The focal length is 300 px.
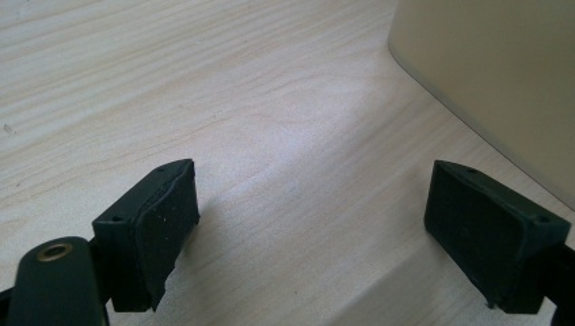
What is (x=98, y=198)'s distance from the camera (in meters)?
0.142

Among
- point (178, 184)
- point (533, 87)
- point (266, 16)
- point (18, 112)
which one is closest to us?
point (178, 184)

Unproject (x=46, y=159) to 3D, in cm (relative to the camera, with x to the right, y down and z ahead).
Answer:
(-12.5, -0.2, 15.1)

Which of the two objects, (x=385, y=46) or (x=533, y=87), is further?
(x=385, y=46)

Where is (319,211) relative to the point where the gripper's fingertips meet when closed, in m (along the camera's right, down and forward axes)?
(0.006, 0.016, 0.028)

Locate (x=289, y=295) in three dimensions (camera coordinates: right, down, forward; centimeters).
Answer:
(0.1, 5.5, 12.3)

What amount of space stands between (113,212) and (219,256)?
69mm

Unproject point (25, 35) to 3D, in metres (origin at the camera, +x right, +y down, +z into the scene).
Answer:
(-0.174, -0.084, 0.195)

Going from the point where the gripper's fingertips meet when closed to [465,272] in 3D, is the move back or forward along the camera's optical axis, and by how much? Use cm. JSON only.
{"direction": "back", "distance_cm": 2.4}

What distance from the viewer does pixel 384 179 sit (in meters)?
0.150

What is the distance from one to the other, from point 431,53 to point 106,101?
18.8 centimetres

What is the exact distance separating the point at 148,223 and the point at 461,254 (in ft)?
0.303

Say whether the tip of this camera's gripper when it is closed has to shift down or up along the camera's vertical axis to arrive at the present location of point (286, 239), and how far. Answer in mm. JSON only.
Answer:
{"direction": "down", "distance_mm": 27}

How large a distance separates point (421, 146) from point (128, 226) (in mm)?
147

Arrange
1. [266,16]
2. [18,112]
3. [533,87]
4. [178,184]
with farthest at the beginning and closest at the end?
[266,16] > [18,112] > [533,87] > [178,184]

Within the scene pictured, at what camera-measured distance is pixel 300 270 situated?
0.128 m

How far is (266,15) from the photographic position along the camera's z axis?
21.1 cm

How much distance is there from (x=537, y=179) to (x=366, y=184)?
3.52 inches

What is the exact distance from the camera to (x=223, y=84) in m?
0.178

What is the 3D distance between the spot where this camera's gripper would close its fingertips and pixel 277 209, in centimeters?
3.5

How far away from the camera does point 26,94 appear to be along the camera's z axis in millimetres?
171

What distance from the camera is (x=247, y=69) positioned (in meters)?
0.185

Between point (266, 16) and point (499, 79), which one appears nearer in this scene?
point (499, 79)

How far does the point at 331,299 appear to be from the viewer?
0.123 meters

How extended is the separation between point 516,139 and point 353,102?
3.36 inches

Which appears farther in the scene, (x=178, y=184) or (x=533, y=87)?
(x=533, y=87)

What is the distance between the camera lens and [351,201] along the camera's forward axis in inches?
5.68
